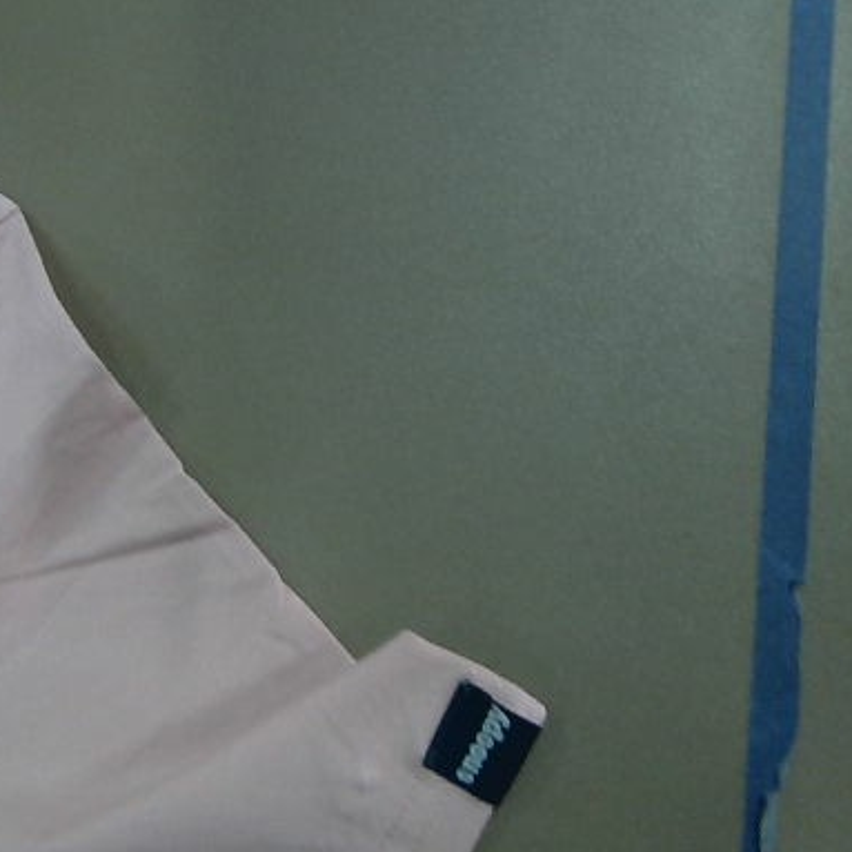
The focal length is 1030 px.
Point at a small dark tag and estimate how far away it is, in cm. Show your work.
Location: (481, 741)
Edges: (440, 720), (519, 766)
Size in pixels = sqrt((519 - 440)^2 + (766 - 720)^2) = 91 px
Physical size: about 1.9 cm
Depth = focal length * physical size / size in pixels = 1030 * 1.9 / 91 = 21.5 cm
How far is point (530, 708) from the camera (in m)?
0.226
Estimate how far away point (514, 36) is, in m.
0.264
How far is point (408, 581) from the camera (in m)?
0.237
